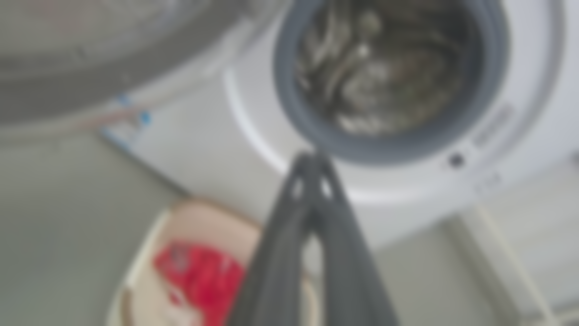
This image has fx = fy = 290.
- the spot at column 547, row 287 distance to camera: 1.947 metres
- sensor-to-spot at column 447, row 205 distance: 0.530 metres
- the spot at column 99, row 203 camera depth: 0.555 metres
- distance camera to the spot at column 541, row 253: 1.930 metres
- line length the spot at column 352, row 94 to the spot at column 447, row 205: 0.424 metres
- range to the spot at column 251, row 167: 0.562 metres
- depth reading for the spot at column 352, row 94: 0.821 metres
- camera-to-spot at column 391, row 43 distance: 0.716 metres
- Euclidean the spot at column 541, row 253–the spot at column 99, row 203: 2.651 metres
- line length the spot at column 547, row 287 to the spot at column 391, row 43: 2.400 metres
